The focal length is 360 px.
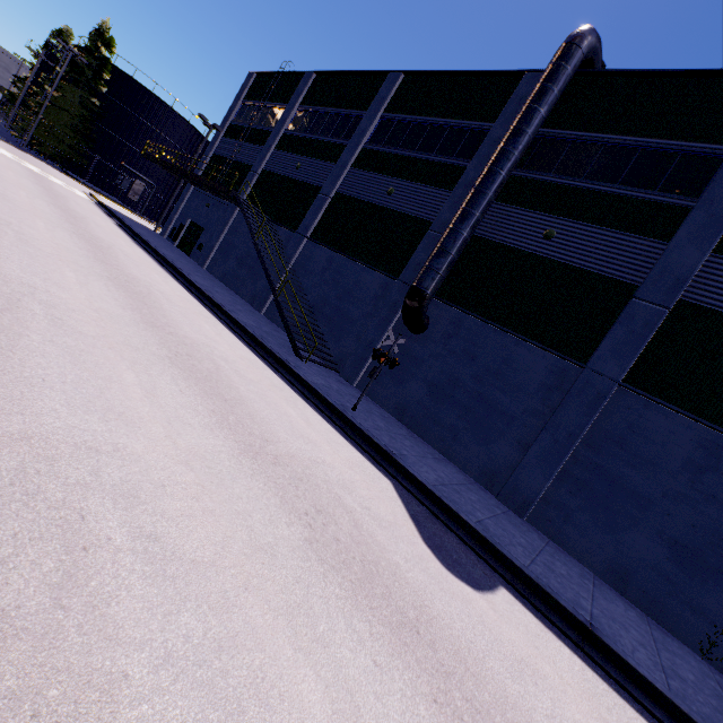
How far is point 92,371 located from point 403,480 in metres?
6.53

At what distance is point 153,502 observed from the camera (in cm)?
367

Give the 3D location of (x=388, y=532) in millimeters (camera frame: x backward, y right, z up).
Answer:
(-5934, 436, -2809)

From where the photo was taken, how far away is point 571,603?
22.7 feet

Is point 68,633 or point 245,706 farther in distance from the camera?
point 245,706

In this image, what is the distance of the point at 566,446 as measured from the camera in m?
10.8

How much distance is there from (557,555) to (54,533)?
10.8 metres

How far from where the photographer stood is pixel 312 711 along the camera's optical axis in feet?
8.87

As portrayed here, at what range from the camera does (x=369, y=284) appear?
663 inches

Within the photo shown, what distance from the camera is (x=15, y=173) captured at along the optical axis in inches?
710

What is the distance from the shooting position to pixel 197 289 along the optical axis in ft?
53.7

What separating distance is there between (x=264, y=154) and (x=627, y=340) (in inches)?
945

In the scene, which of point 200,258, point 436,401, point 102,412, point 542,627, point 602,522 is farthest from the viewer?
point 200,258

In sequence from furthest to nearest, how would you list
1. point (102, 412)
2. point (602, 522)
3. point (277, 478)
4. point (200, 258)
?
point (200, 258), point (602, 522), point (277, 478), point (102, 412)

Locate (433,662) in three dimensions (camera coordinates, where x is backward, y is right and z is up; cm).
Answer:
(-386, 77, -321)

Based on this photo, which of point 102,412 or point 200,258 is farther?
point 200,258

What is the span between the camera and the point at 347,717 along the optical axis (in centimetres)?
280

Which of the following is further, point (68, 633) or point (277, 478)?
point (277, 478)

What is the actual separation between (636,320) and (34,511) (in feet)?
44.3

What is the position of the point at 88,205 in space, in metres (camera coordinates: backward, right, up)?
(-23.36, -17.63, 10.11)

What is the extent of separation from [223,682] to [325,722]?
0.84 meters

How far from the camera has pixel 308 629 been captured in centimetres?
334

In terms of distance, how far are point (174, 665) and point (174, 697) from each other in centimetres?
19
